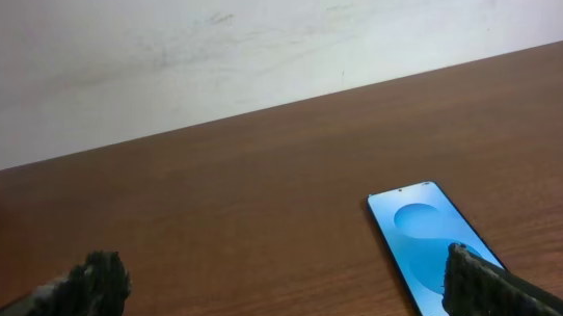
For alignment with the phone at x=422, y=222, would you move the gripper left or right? Right
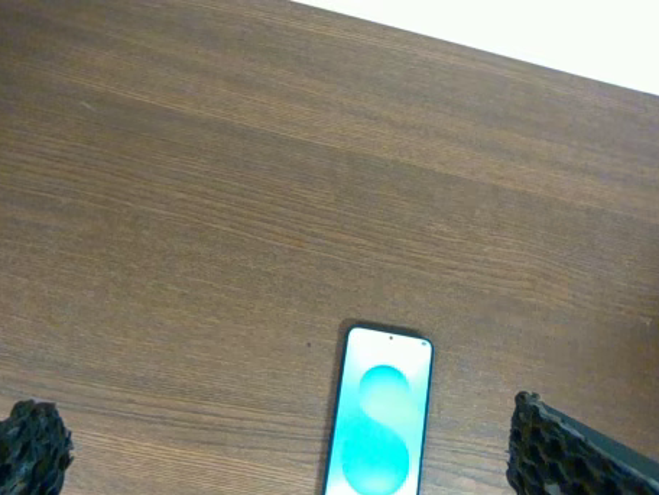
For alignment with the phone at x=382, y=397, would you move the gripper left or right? Right
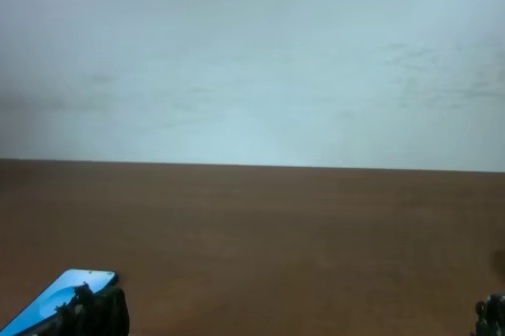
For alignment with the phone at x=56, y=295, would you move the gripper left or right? Left
